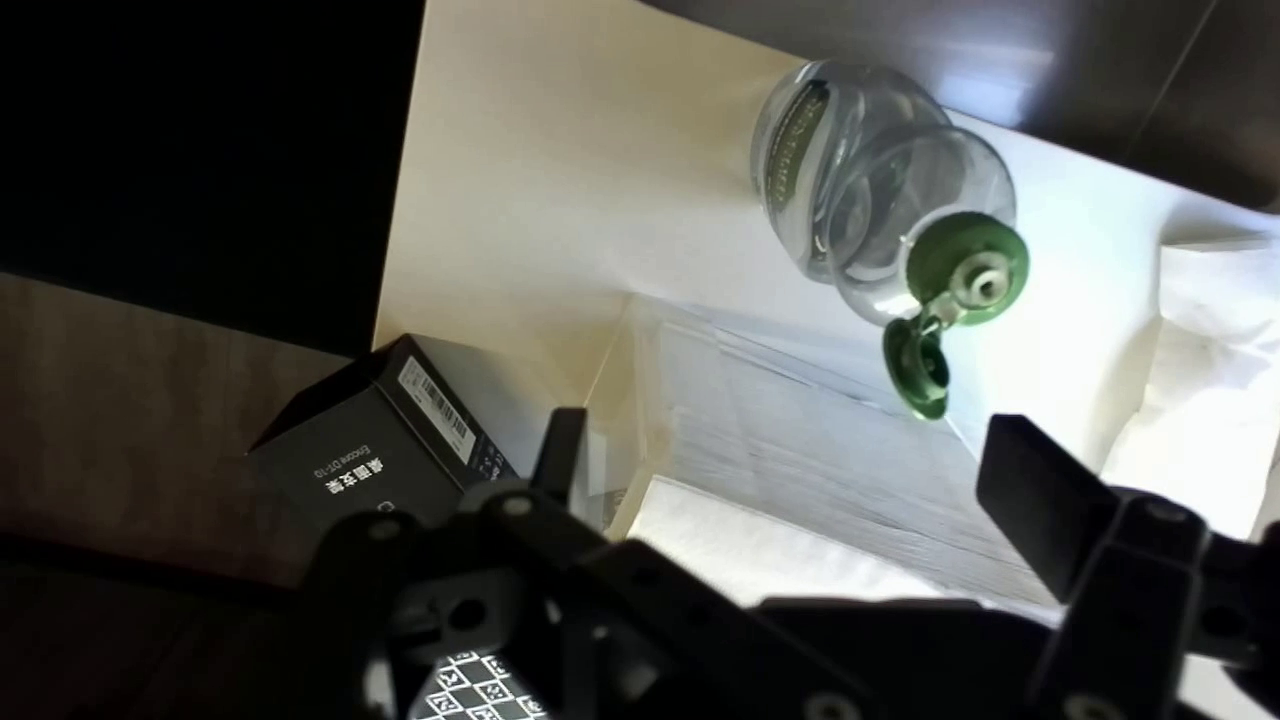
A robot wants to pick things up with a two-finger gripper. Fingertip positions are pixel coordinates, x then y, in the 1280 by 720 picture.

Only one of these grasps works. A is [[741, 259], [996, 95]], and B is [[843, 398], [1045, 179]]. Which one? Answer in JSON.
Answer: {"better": "B", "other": "misses"}

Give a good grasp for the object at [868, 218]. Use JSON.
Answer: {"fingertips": [[796, 350], [1069, 189]]}

